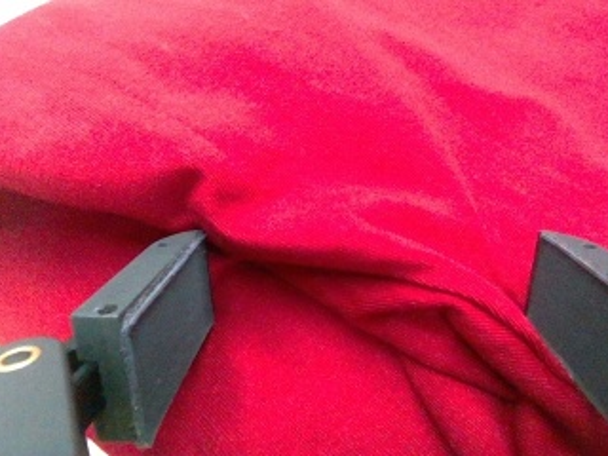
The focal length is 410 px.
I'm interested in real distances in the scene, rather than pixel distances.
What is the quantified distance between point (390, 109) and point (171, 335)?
81 millimetres

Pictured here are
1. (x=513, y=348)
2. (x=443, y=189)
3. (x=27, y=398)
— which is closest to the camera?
(x=27, y=398)

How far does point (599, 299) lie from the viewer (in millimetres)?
71

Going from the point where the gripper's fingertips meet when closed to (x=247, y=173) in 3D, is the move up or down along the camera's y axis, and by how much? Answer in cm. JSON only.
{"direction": "up", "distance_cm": 2.0}

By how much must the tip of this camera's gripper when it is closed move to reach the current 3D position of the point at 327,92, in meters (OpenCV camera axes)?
(-0.011, -0.046, 0.004)

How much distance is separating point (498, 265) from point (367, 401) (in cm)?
4.4

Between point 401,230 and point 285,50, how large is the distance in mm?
67

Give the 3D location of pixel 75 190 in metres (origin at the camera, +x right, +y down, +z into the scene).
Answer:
(-0.049, -0.008, 0.092)

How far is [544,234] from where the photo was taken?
87 mm

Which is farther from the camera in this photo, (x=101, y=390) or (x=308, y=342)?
(x=308, y=342)

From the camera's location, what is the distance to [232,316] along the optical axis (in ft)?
0.325

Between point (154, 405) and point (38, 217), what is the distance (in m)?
0.061

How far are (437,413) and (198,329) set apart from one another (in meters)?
0.054

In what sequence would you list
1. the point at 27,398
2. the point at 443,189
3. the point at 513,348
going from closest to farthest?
the point at 27,398, the point at 513,348, the point at 443,189

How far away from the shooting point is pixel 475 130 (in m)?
0.124

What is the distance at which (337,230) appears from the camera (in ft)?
0.298

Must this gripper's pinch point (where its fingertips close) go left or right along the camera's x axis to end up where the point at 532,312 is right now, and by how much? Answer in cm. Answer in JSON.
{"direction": "right", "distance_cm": 3.4}

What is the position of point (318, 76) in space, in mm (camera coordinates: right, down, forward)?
(4, -44, 119)

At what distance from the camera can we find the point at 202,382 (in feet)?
0.299

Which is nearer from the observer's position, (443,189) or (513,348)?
(513,348)

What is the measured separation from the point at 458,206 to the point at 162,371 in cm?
7.6

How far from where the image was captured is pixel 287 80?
118 millimetres

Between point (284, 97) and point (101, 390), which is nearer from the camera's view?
point (101, 390)

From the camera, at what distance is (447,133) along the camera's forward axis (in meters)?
0.122

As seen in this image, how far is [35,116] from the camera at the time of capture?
0.098 metres

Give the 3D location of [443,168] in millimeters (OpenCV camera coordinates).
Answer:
(37, -16, 107)

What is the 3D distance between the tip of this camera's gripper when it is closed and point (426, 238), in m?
0.020
